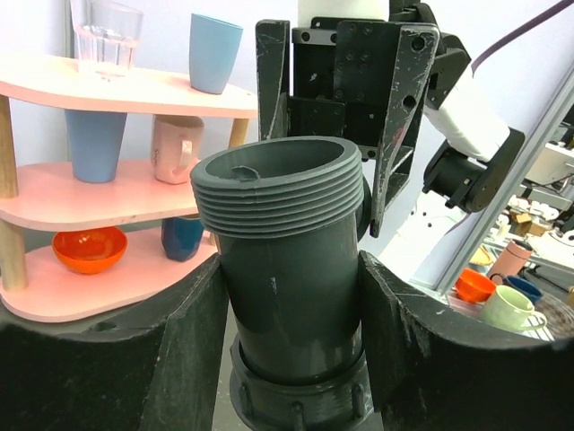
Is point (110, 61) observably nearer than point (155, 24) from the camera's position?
Yes

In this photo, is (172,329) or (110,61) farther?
(110,61)

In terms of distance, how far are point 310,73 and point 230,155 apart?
0.14 meters

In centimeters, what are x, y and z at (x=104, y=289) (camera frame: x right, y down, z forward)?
(-31.7, 12.5, 59.0)

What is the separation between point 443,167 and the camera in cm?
52.4

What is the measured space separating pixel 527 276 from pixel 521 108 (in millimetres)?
748

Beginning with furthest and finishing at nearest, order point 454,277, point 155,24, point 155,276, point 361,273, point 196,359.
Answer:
point 454,277 > point 155,24 > point 155,276 > point 361,273 > point 196,359

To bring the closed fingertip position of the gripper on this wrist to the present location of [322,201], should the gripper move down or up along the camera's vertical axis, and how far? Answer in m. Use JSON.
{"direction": "up", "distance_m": 0.023}

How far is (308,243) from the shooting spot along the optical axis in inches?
4.04

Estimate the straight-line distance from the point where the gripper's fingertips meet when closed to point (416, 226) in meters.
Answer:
0.44

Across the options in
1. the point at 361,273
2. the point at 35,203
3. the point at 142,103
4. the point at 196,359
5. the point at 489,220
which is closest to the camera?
the point at 196,359

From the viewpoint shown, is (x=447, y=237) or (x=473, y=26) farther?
(x=447, y=237)

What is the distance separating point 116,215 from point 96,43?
0.749 feet

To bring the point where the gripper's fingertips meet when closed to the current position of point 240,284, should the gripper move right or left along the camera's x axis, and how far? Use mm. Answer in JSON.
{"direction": "left", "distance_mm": 17}

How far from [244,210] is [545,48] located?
819 millimetres

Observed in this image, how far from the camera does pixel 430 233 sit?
0.54 meters

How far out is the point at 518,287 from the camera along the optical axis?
36.18 inches

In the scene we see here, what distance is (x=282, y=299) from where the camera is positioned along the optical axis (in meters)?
0.11

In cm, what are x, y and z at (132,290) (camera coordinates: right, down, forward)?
(-27.7, 12.9, 60.7)

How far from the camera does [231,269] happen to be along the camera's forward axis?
11.4 cm

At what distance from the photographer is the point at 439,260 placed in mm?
872

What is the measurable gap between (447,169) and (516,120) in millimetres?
339

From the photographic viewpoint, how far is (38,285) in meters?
0.56

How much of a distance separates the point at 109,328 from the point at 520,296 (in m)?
0.97

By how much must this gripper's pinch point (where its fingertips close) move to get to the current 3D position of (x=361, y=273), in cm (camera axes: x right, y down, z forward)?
(2.6, 0.2, -1.7)

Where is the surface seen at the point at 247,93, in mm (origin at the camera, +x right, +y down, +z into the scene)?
(-82, -226, 646)

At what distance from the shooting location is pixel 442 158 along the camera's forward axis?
0.53 metres
